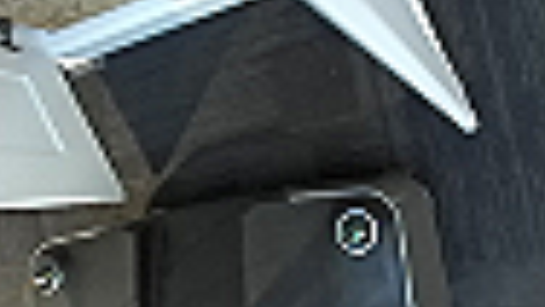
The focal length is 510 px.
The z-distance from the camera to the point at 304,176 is 38.5 inches.
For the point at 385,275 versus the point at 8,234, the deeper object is the point at 8,234.
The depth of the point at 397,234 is 24.4 inches.
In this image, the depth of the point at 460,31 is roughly 33.1 inches.
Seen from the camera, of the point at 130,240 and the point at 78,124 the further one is the point at 78,124.
